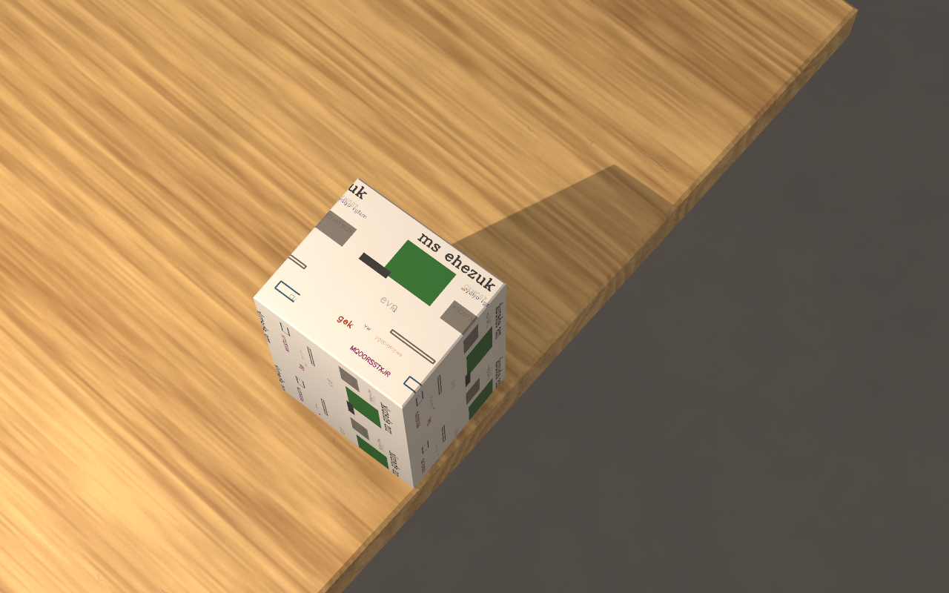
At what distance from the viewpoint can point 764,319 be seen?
1684mm

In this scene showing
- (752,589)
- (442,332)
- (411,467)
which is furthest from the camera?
(752,589)

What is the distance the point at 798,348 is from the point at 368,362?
0.962 m

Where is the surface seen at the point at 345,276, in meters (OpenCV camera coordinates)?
(-0.052, -0.008, 0.781)

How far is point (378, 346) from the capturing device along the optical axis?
77.0 cm

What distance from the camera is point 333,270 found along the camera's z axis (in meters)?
0.782

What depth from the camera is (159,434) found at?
880 millimetres

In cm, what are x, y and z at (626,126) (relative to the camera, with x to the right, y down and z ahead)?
(7.3, -8.2, 93.3)

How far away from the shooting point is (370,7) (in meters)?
0.959

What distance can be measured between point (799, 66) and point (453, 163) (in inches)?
6.92

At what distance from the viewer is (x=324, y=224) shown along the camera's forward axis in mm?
790

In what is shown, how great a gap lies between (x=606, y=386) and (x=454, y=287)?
2.940 feet

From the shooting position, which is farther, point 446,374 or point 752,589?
point 752,589

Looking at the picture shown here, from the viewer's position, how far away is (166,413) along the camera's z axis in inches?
34.76

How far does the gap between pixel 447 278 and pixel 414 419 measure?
0.194 feet

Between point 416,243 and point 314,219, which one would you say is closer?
point 416,243

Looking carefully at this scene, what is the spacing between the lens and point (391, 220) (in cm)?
79.0
